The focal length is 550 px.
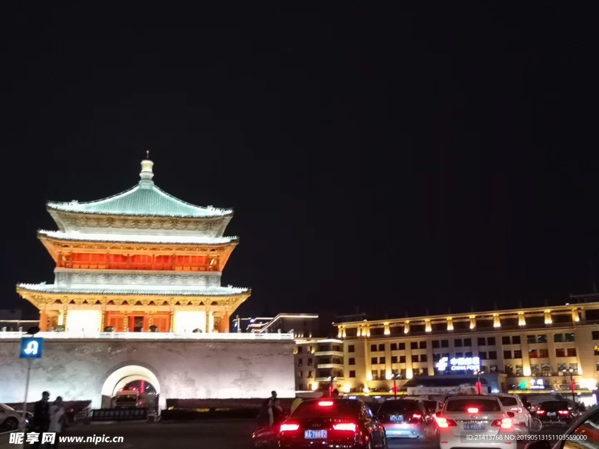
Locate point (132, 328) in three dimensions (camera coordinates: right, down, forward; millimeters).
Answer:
(-10733, 6673, 35375)

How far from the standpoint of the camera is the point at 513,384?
6681 centimetres

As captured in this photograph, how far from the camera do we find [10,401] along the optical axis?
31047mm

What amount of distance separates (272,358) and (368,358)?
46036 millimetres

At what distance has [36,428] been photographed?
1334cm

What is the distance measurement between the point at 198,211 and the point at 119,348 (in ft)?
34.1

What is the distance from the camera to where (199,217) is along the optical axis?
3647 centimetres

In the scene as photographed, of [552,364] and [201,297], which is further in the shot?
[552,364]

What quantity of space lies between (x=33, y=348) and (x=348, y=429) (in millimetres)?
9097

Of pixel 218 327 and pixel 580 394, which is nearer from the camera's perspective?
pixel 218 327

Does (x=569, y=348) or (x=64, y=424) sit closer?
(x=64, y=424)

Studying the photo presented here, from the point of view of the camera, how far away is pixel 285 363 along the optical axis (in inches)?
1366

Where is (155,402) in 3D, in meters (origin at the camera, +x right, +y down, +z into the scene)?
(-9.16, 11.32, 34.97)

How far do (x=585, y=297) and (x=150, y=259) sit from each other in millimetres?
53840

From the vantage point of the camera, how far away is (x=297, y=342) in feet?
247

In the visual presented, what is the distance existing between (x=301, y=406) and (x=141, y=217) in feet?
91.6

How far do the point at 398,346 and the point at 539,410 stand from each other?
53606 mm

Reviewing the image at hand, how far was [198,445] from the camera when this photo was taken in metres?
15.8

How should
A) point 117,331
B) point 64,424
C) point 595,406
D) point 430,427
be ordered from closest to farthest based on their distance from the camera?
point 595,406, point 64,424, point 430,427, point 117,331

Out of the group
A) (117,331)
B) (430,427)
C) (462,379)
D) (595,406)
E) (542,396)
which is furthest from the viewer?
(462,379)

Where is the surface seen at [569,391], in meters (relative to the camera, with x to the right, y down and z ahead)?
(30.53, 18.89, 62.25)

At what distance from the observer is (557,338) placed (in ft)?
217

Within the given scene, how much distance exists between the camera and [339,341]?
3135 inches
